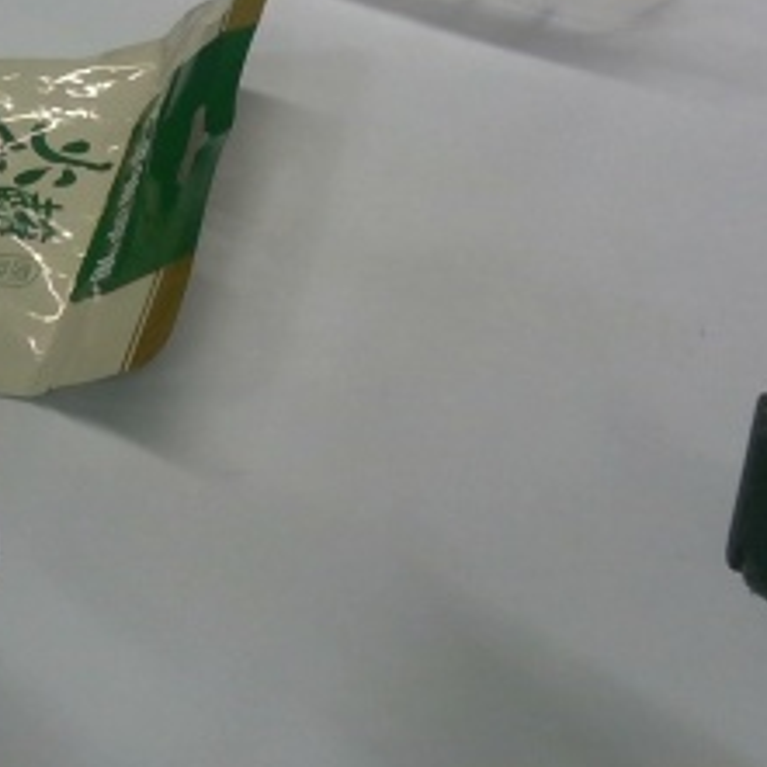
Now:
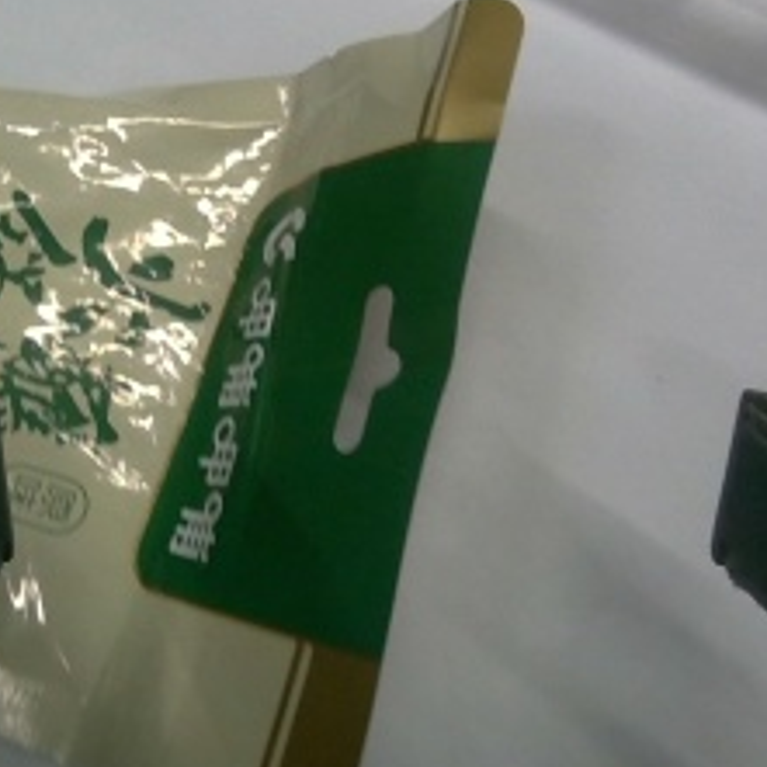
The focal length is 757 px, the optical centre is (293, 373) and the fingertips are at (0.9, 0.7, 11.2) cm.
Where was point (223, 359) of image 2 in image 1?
[120, 183]
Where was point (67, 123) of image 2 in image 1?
[17, 73]
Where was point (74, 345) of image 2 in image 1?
[27, 189]
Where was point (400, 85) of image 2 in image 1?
[214, 15]
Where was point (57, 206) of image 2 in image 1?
[13, 118]
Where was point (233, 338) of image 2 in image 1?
[126, 170]
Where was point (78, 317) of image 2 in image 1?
[28, 175]
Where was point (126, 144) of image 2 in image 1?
[56, 82]
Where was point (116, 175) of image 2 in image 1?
[50, 99]
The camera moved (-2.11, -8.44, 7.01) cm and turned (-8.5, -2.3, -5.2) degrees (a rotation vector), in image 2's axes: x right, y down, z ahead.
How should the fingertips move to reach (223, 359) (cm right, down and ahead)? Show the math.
Same point in image 1: (120, 183)
Lens distortion: small
Corrected for the turn = (120, 183) rotated by (8.5, 2.3, 5.2) degrees = (168, 46)
Shift in y = 46 − 359 = -313 px
Pixels from centre = 46 − 373 = -327 px
Depth = (focal length × move down − pixels from centre × move ahead) ÷ shift = (757 × (-8.44) − (-327) × 7.01) ÷ (-313) = (-6389.08 − (-2292.27)) ÷ (-313) = -4096.81 ÷ (-313) = 13.1 cm
Right of the camera = (x − centre x) × depth ÷ focal length = (223 − 293) × 13.1 ÷ 757 = -1.2 cm
Down from the camera = (y − centre y) × depth ÷ focal length = (359 − 373) × 13.1 ÷ 757 = -0.2 cm
From the fingertips = (right, down, depth) − fingertips = (-1.2, -0.2, 13.1) − (0.9, 0.7, 11.2) = (-2.1, -0.9, 1.9) cm
Would the fingertips close on that exact spot? no
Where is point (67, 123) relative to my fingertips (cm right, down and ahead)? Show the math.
Same point in image 1: (17, 73)
Lens distortion: small
Corrected for the turn = (17, 73) rotated by (8.5, 2.3, 5.2) degrees = (67, -86)
Shift in y = -86 − 123 = -209 px
Pixels from centre = -86 − 373 = -459 px
Depth = (focal length × move down − pixels from centre × move ahead) ÷ shift = (757 × (-8.44) − (-459) × 7.01) ÷ (-209) = (-6389.08 − (-3217.59)) ÷ (-209) = -3171.49 ÷ (-209) = 15.2 cm
Right of the camera = (x − centre x) × depth ÷ focal length = (67 − 293) × 15.2 ÷ 757 = -4.5 cm
Down from the camera = (y − centre y) × depth ÷ focal length = (123 − 373) × 15.2 ÷ 757 = -5.0 cm
From the fingertips = (right, down, depth) − fingertips = (-4.5, -5.0, 15.2) − (0.9, 0.7, 11.2) = (-5.4, -5.7, 4.0) cm
Would the fingertips close on that exact spot? no
